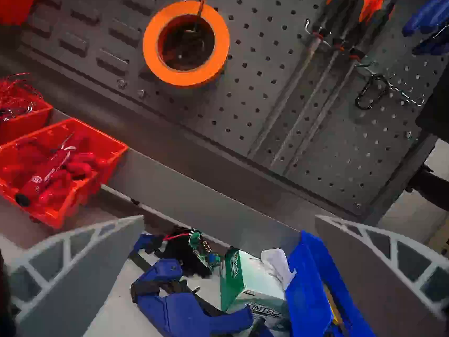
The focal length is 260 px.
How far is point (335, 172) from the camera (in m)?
0.433
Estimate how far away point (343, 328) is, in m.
0.348
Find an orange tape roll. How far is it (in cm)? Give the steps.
Pixel: (177, 15)
Edges: (145, 29), (226, 58)
Size in the image = sqrt((226 - 145)^2 + (58 - 29)^2) = 86 px
Physical size: about 11.5 cm
Depth = focal length * physical size / size in the image = 260 * 11.5 / 86 = 34.8 cm
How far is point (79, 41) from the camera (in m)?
0.380
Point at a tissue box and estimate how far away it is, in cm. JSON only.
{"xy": [247, 284], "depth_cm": 38.0}
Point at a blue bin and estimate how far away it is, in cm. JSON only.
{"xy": [310, 314], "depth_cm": 31.0}
